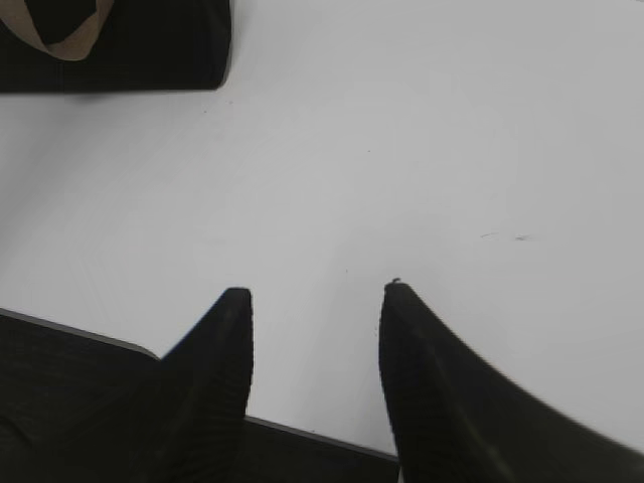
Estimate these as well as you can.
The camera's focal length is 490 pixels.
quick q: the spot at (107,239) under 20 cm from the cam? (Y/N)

N.

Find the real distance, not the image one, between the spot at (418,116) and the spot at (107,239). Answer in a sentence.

I get 27.5 cm.

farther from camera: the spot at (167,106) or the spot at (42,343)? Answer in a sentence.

The spot at (167,106) is further.

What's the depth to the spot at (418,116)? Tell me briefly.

Around 43.8 cm.

